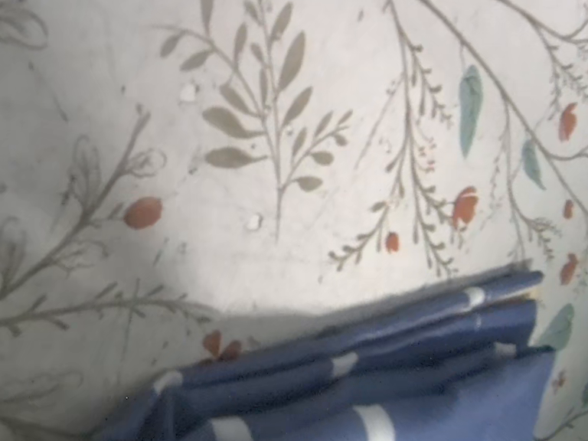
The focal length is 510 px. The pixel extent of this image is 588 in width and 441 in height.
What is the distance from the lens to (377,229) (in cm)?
14.2

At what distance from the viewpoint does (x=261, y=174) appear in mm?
111

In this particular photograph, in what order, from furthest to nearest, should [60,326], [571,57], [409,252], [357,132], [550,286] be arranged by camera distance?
1. [550,286]
2. [571,57]
3. [409,252]
4. [357,132]
5. [60,326]

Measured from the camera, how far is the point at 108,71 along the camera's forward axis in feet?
0.271

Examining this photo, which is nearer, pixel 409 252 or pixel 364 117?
pixel 364 117

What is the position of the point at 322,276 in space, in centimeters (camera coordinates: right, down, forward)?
(0.6, 1.3, 13.2)

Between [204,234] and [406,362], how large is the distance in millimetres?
77

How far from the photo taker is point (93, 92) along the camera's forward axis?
8.2 cm

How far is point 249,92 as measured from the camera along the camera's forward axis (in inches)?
4.10

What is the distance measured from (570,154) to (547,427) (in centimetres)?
11.2

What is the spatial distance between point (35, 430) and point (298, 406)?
0.057m

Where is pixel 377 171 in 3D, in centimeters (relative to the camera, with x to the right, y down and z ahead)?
(1.9, -1.1, 13.6)

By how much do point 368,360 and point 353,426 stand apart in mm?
29

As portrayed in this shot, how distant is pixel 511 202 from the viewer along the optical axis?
0.182 m

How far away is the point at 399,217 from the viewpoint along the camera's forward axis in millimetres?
147

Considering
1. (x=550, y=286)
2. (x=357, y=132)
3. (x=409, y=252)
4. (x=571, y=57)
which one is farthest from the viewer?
(x=550, y=286)

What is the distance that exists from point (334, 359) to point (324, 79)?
0.209ft

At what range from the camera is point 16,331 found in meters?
0.082

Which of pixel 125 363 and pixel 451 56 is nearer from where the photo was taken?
pixel 125 363

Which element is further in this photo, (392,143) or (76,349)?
(392,143)

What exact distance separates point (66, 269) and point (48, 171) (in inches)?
0.68

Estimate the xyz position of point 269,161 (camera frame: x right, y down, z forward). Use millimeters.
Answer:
(-6, -12, 112)

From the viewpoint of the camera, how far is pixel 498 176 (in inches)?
6.83
